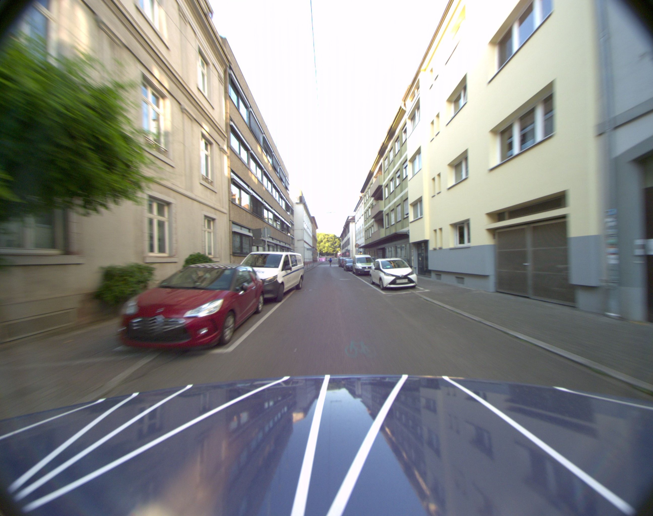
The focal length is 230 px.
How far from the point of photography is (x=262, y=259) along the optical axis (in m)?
11.2

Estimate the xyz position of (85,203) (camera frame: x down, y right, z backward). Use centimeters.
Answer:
(-86, -366, -347)

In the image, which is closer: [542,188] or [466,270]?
[542,188]

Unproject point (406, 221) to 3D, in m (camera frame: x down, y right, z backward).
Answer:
(-2.99, 6.00, -17.39)

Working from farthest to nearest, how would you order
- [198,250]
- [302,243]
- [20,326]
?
[302,243]
[198,250]
[20,326]

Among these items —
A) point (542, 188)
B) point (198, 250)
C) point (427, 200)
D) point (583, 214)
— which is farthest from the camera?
point (427, 200)

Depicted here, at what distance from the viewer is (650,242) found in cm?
440

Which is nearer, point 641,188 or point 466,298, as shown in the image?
point 641,188

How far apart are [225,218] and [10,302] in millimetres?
8934

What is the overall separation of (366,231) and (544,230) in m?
31.0

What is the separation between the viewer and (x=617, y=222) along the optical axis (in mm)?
4690

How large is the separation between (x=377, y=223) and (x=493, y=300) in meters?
22.6

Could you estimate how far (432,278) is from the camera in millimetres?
13340

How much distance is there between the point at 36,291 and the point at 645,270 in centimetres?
1176

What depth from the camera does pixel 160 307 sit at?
3.87m

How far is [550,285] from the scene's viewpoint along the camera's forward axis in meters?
6.39

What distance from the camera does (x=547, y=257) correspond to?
254 inches

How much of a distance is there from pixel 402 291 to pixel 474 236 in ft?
12.0

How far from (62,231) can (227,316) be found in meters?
4.11

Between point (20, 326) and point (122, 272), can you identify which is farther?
point (122, 272)

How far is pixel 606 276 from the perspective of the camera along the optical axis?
4945 mm

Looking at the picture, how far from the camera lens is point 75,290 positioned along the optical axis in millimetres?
5010

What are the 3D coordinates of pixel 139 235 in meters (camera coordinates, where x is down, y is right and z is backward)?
(-0.74, -5.53, -6.73)
